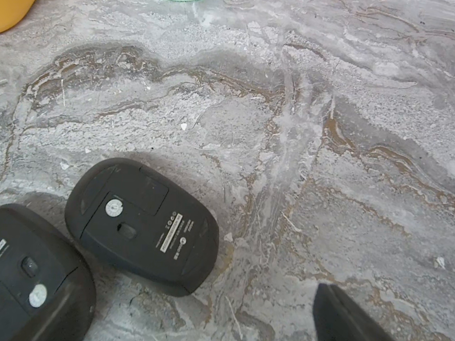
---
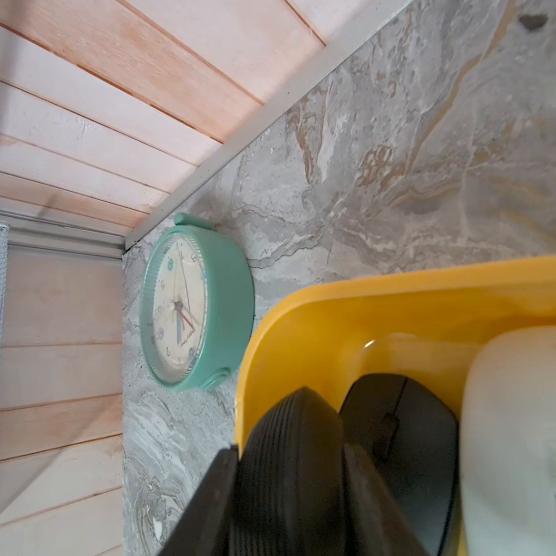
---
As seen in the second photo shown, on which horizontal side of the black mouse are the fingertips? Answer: left
